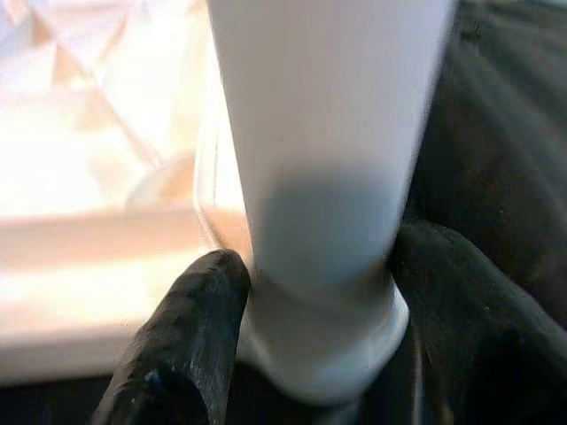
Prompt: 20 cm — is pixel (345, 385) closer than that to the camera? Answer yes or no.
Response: Yes

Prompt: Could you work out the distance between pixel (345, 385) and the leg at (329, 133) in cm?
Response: 8.2 cm

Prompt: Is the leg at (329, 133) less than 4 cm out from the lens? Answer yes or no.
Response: No

